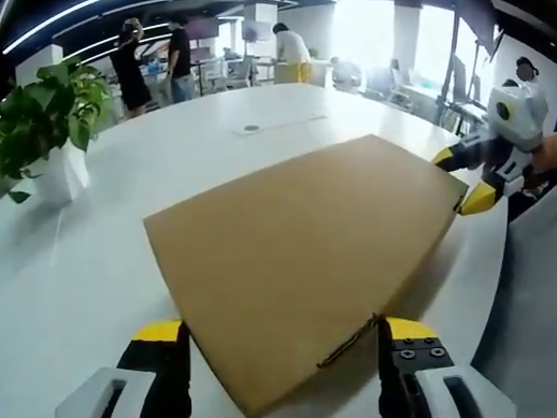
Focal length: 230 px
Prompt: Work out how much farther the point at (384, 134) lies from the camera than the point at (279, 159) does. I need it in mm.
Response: 136 millimetres

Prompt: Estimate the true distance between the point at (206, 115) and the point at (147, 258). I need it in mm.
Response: 574 millimetres

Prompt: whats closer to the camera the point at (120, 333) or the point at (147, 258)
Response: the point at (120, 333)

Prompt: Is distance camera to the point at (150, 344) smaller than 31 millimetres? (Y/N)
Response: N

